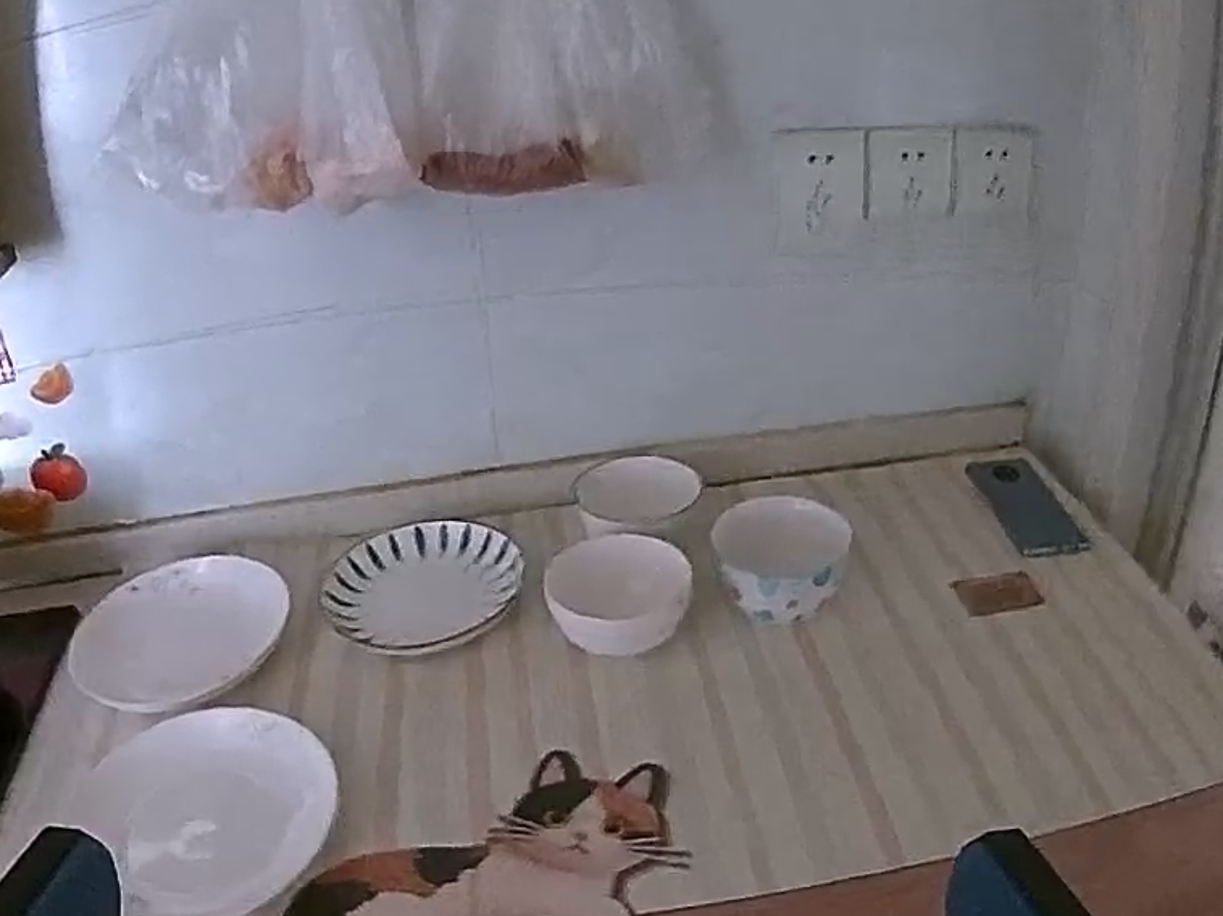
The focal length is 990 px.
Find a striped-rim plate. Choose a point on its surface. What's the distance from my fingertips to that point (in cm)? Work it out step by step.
Where the fingertips would meet: pixel (548, 818), depth ~ 12.9 cm
Striped-rim plate: pixel (420, 587), depth ~ 87.3 cm
Forward = object depth - fingertip depth = 87.3 - 12.9 = 74.4 cm
Right of the fingertips ~ -10.7 cm
Down from the fingertips ~ 0.1 cm
Distance = sqrt(forward**2 + right**2 + down**2) = sqrt(74.4**2 + (-10.7)**2 + 0.1**2) = 75.2 cm
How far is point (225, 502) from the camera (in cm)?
93.7
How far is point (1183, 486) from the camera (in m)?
0.825
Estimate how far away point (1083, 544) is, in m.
0.828
